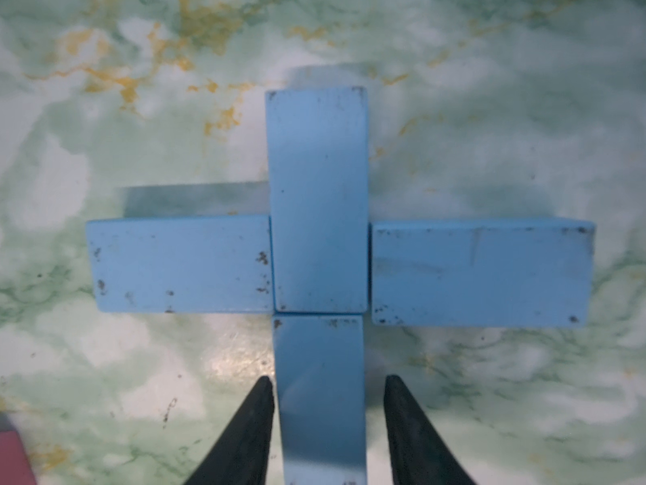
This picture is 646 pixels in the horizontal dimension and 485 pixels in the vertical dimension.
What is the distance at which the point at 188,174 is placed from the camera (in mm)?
96

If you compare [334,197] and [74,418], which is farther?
[74,418]

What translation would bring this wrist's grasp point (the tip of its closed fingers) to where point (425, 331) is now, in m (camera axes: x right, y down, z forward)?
(0.037, -0.019, 0.002)

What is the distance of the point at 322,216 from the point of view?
8.0 centimetres

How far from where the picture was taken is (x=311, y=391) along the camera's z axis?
87 mm

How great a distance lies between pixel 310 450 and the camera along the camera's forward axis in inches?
3.58

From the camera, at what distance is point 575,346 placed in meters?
0.10

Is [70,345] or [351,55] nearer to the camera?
[351,55]

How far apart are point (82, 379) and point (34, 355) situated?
22 mm

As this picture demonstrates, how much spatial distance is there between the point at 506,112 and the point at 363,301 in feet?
0.23

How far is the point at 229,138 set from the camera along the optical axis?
93 mm

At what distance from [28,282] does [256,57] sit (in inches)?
4.82

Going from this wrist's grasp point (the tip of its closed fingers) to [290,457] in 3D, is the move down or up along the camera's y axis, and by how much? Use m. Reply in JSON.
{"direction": "down", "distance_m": 0.018}

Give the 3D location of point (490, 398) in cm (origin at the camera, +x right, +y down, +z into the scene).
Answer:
(6.1, 5.3, 10.1)

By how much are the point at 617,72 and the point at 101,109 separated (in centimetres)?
17.0

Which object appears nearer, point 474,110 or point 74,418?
point 474,110

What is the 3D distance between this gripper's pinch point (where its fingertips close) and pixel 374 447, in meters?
0.03

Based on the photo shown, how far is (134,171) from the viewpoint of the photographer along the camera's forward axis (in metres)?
0.10

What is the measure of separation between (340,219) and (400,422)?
57 millimetres

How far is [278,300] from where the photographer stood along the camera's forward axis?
0.09 m

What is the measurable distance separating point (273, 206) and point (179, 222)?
0.102 ft

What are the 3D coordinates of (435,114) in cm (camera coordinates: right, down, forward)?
(3.6, -3.8, 8.7)

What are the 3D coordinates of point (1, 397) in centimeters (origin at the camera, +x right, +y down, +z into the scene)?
(-13.9, 6.2, 11.8)

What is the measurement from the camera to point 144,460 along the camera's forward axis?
0.12 metres

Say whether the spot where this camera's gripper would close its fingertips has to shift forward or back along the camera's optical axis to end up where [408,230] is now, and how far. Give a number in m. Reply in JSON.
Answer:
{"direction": "back", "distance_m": 0.018}
